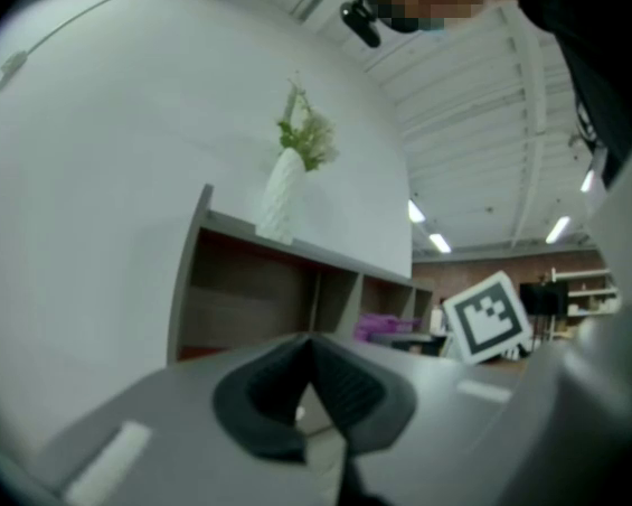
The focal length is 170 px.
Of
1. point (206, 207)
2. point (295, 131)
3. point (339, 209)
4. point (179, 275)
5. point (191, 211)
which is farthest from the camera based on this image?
point (339, 209)

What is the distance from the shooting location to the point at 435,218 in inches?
126.22

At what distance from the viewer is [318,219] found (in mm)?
470

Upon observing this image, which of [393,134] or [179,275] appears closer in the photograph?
[179,275]

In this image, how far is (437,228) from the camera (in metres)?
3.62

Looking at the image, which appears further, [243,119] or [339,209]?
[339,209]

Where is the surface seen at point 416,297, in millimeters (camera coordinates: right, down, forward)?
(473, 208, 720)

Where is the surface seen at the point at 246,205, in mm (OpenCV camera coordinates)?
(-152, -105, 345)

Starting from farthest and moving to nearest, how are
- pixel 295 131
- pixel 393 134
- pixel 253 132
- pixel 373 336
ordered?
pixel 393 134 → pixel 253 132 → pixel 295 131 → pixel 373 336

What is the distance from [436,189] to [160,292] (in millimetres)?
3255

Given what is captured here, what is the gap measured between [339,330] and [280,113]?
0.62 metres

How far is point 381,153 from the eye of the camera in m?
0.79

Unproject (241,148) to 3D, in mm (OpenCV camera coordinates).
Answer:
(-177, -251, 342)

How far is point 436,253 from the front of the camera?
17.119ft

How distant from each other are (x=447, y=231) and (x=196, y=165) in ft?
15.94

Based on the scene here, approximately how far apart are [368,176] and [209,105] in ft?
2.03

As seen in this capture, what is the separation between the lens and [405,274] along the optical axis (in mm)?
813

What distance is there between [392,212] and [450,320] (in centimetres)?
73.0

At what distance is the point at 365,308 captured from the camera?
0.55 meters

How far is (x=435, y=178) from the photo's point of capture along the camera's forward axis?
6.861 feet

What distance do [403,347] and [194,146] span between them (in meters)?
0.52

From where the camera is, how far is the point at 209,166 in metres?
0.30

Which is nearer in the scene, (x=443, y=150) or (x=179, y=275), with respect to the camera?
(x=179, y=275)
